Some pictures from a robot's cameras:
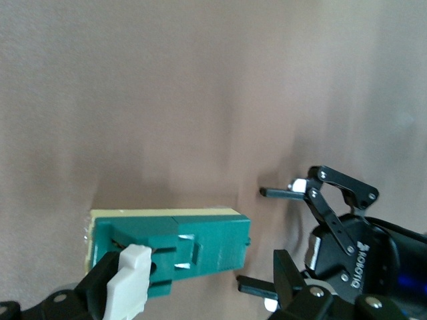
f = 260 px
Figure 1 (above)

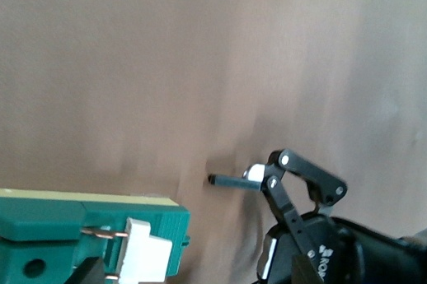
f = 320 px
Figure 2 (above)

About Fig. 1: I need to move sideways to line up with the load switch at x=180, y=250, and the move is 1.3 cm left.
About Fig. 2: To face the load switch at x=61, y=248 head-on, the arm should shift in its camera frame up.
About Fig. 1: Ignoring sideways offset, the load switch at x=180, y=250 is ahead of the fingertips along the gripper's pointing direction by 1.3 cm.
